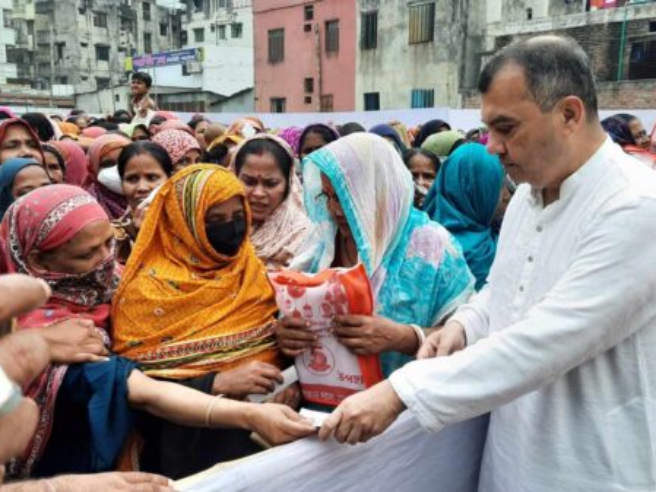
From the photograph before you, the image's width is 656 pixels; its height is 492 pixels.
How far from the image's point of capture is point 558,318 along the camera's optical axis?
4.55ft

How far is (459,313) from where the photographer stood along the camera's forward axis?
6.71ft

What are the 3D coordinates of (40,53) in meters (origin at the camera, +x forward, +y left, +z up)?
(45.92, 21.57, 14.47)

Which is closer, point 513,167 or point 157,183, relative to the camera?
point 513,167

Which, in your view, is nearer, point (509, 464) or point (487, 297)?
point (509, 464)

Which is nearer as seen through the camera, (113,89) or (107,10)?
(113,89)

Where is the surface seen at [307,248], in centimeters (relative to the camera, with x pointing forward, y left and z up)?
(259, 9, -1)

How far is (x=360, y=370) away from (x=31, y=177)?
232cm

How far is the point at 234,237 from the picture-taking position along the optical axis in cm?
218

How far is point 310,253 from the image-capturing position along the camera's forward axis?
253cm

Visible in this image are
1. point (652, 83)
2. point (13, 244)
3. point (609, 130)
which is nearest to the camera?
point (13, 244)

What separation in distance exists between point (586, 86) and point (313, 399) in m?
1.30

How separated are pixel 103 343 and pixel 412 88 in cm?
2592

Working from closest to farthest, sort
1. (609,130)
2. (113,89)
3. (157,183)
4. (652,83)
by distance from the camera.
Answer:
(157,183) < (609,130) < (652,83) < (113,89)

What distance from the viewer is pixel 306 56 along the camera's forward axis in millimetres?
30559

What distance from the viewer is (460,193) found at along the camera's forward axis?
2988 mm

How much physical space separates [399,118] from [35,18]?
132 ft

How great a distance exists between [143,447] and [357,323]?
2.61ft

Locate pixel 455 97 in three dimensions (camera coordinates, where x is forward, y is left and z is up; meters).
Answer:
(24.80, -5.28, 6.19)

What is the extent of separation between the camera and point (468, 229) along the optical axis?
9.79ft

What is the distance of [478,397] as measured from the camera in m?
1.42

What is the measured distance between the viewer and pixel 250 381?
1931 mm

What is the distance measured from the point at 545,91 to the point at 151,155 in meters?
2.77
